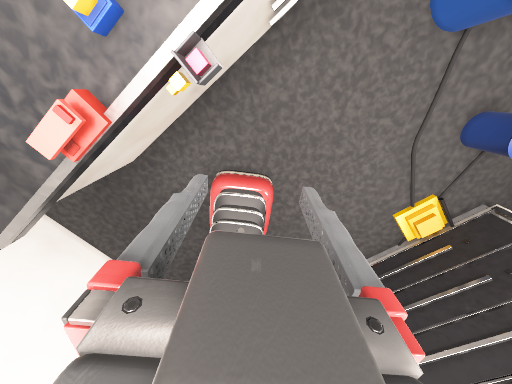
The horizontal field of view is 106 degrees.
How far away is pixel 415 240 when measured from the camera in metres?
1.72

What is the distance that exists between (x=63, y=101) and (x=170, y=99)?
48.1 cm

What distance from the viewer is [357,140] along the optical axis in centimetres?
137.1

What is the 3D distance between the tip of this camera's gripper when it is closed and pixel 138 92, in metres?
0.45

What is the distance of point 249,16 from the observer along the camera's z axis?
2.280 feet

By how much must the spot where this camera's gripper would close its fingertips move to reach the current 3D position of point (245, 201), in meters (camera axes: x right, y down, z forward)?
(-0.068, 0.065, 1.098)

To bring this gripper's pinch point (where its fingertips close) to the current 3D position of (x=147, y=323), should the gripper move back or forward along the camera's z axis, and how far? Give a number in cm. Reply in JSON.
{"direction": "back", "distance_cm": 12.1}

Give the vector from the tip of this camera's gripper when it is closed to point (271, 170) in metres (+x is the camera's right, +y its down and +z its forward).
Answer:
(0.120, -0.162, 1.310)

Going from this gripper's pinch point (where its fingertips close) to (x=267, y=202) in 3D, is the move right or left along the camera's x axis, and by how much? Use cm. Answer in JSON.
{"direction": "right", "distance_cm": 8.0}

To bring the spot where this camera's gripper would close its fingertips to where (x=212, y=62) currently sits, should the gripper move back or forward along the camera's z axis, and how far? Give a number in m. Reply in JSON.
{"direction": "forward", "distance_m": 0.267}

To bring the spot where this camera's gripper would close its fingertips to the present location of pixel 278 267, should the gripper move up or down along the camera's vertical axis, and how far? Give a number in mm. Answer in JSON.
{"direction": "down", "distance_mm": 18}

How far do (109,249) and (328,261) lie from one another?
2366 millimetres

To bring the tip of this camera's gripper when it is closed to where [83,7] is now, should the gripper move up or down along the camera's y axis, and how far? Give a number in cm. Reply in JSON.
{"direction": "up", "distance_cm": 33.5}

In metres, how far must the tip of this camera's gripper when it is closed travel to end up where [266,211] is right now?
1.21

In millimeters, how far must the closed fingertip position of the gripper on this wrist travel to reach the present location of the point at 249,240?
122

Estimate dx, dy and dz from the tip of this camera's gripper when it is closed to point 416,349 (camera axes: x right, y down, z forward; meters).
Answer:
(0.051, 0.052, -0.108)

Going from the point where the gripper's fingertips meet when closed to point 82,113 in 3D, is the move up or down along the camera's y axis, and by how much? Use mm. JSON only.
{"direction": "up", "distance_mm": 181}

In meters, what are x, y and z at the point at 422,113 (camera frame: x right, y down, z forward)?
(1.111, -0.524, 1.288)

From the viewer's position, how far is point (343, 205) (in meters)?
1.61

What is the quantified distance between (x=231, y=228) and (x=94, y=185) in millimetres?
1239
